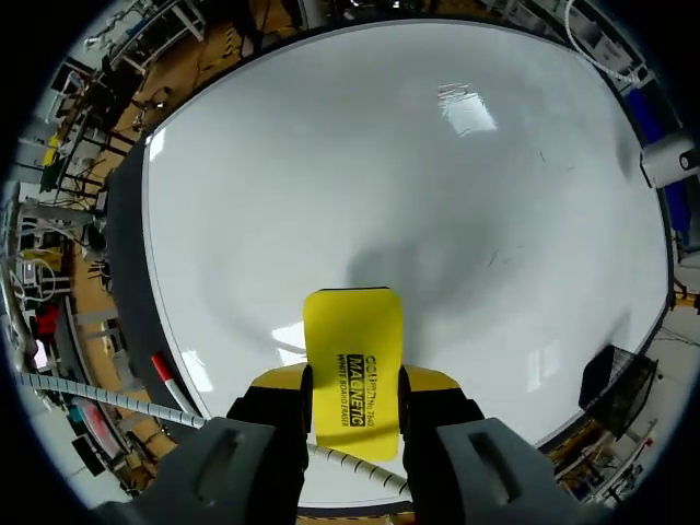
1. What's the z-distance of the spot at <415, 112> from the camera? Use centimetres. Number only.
16.7
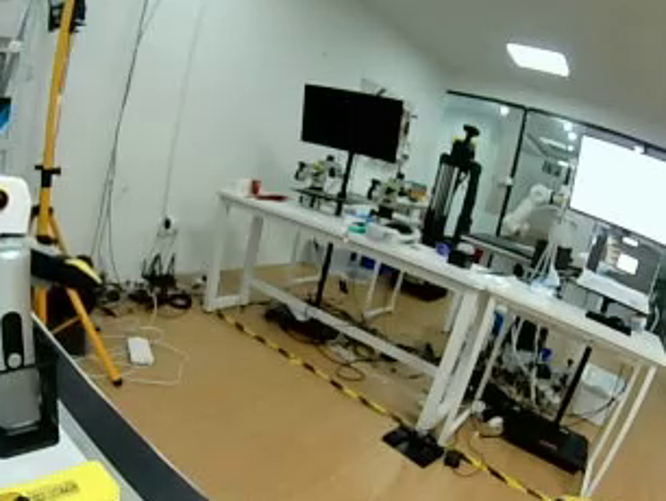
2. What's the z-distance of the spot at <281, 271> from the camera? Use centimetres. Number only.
386.2
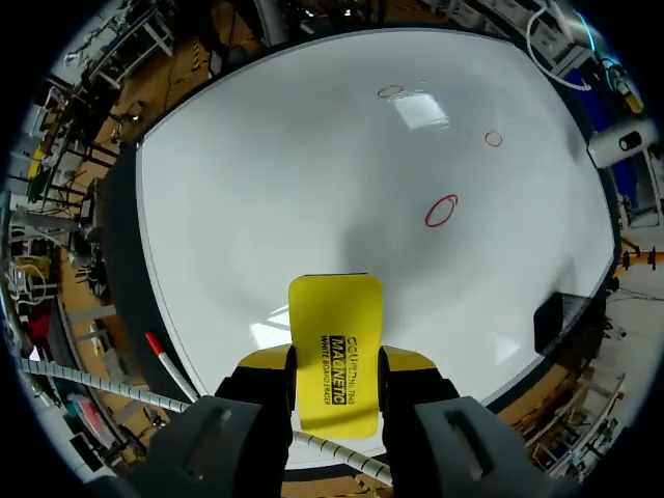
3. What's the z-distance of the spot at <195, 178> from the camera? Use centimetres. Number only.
21.6
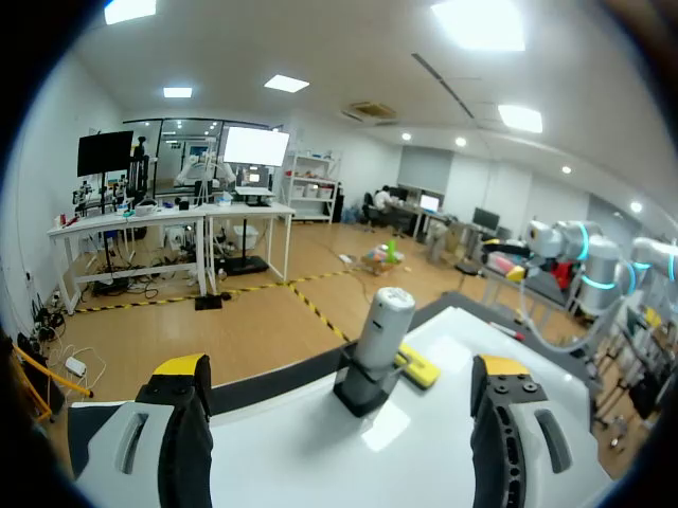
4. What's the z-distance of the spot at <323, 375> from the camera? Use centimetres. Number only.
35.6
